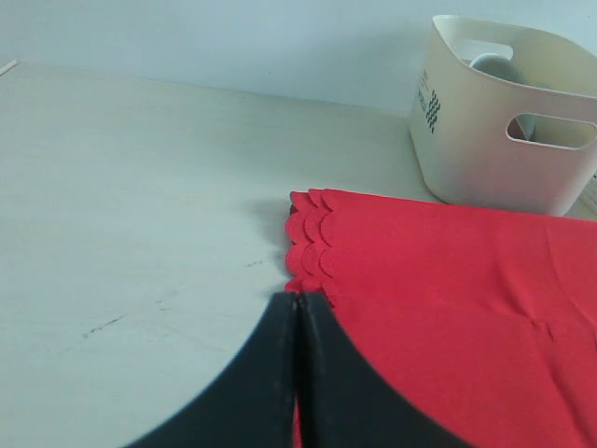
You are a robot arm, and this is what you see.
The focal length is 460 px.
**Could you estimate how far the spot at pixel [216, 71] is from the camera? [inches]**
25.2

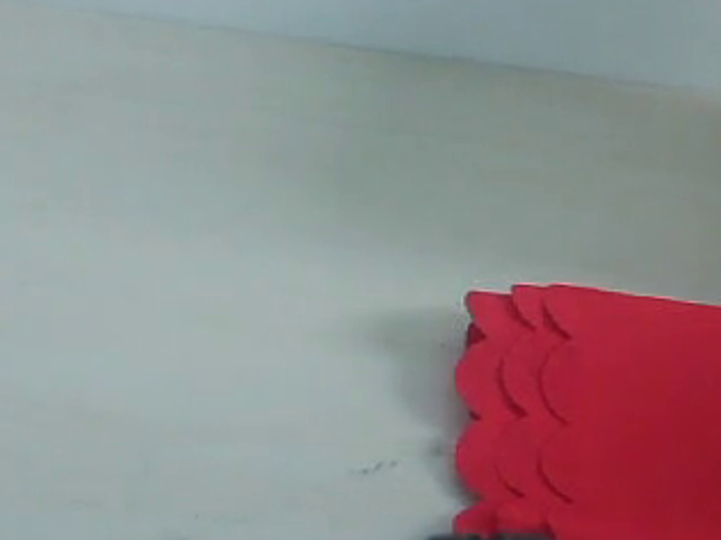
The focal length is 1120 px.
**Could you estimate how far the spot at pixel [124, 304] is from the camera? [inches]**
17.3

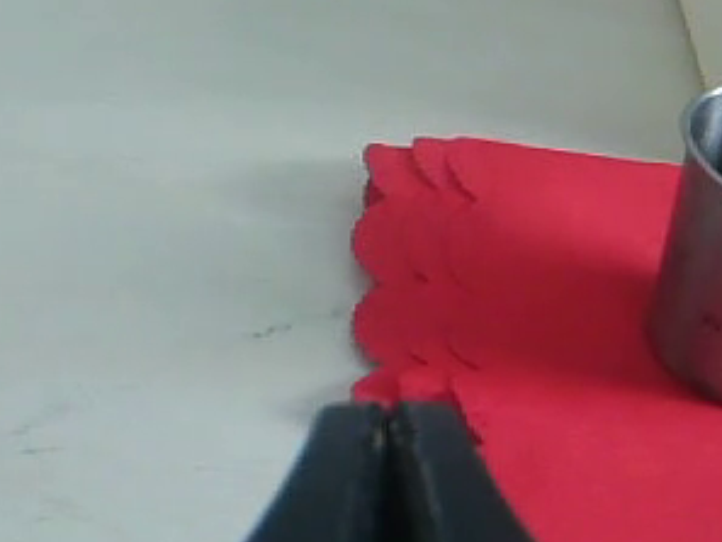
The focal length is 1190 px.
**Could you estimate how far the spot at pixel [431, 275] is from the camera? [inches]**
15.3

